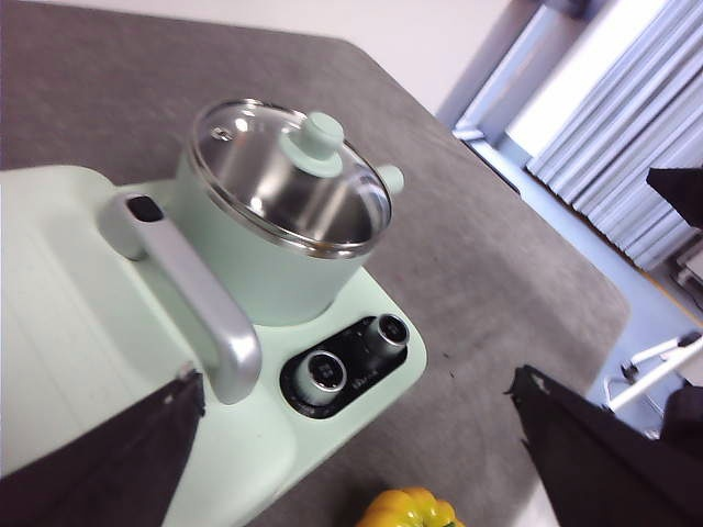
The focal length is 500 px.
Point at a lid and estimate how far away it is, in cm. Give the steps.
Position in the image: (277, 167)
Edges: (200, 116), (382, 230)
Size in pixels = √((382 - 200)² + (230 - 116)²) = 215 px
Real size ≈ 15.2 cm
Distance from the camera = focal length · real size / size in pixels = 500 · 15.2 / 215 = 35.3 cm
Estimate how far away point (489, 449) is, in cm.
47.0
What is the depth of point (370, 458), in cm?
40.2
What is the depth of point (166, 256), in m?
0.280
